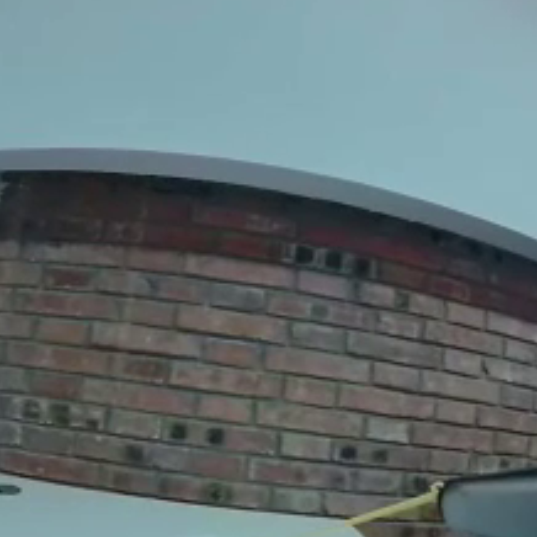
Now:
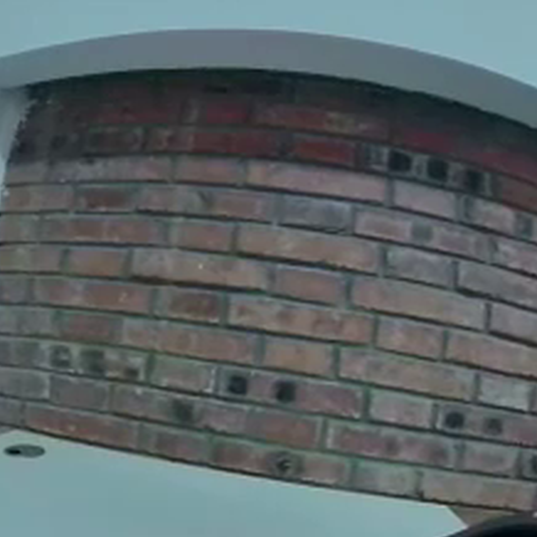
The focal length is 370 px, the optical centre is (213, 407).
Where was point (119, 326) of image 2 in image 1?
[81, 385]
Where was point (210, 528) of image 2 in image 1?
out of view
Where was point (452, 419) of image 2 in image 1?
[346, 453]
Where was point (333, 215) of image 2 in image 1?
[251, 298]
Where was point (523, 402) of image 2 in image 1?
[404, 437]
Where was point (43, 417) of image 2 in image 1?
[14, 460]
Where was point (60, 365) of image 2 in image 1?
[30, 417]
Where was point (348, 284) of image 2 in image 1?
[263, 352]
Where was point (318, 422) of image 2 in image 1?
[242, 459]
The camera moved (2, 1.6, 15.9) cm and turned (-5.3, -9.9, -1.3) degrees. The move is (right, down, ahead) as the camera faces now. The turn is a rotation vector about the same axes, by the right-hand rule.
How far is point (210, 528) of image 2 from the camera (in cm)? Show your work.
In image 1: out of view, so can't triangulate
Depth ≈ 41.2 cm
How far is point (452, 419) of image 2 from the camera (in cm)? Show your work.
In image 1: (346, 453)
Lens distortion: too large to triangulate
Depth ≈ 53.7 cm
